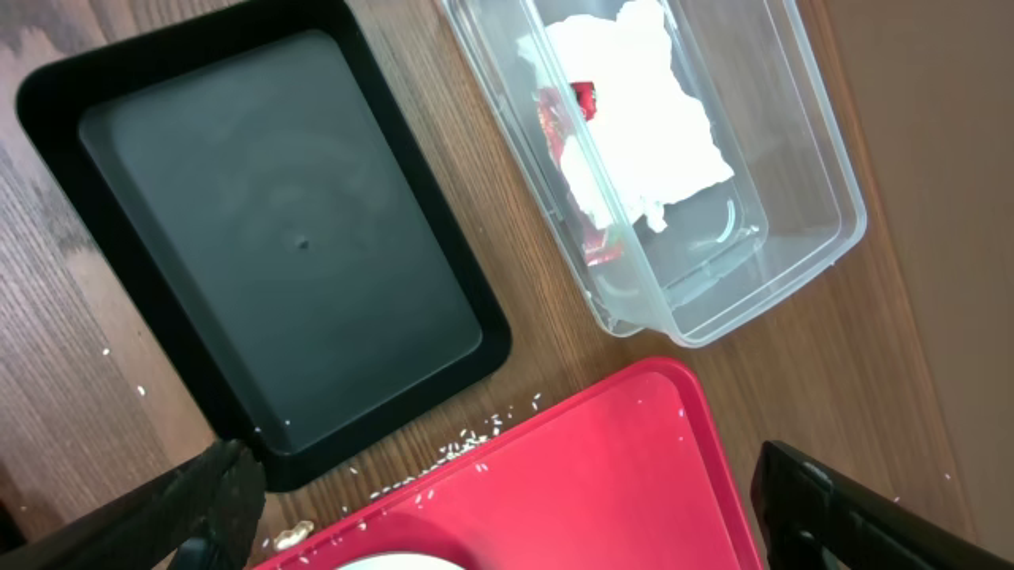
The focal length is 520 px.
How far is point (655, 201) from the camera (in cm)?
40.8
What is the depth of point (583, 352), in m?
0.414
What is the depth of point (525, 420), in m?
0.399
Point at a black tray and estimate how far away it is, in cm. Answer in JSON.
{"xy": [219, 133], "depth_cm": 32.8}
